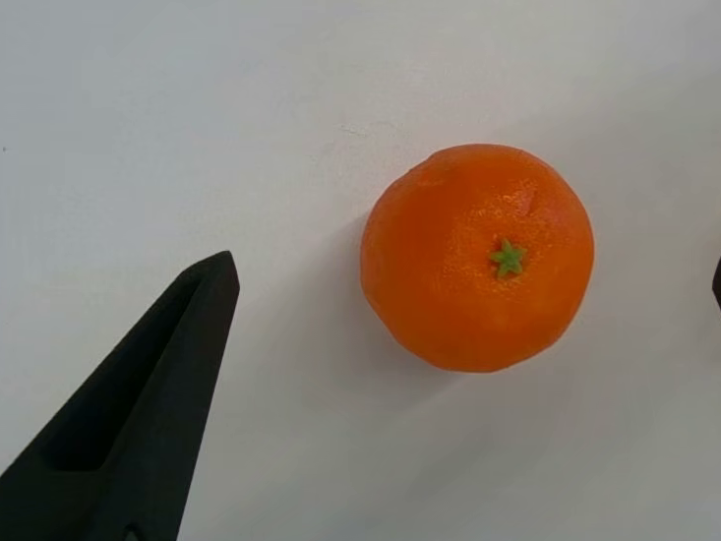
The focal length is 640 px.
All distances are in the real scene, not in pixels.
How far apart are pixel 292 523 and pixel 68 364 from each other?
0.103m

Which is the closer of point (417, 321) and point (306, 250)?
point (417, 321)

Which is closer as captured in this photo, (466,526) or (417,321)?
(417,321)

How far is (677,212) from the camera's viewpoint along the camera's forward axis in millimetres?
259

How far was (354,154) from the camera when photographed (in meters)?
0.250

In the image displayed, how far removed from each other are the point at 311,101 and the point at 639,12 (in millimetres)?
142

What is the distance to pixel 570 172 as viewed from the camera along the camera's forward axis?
10.06 inches

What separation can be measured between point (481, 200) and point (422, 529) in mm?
145

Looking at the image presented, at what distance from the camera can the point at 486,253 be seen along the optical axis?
0.181 meters

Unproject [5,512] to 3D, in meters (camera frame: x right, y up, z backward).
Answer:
(-0.038, -0.026, -0.072)

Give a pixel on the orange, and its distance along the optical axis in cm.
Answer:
[478,258], 18.1 cm

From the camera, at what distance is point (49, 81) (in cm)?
24.2

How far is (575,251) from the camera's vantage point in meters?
0.188

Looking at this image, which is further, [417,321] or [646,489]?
[646,489]

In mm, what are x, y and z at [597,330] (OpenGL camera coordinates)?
(100, -25, -257)

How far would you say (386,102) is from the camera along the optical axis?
250mm

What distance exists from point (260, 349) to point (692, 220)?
0.619 ft

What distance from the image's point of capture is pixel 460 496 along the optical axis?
0.255 m
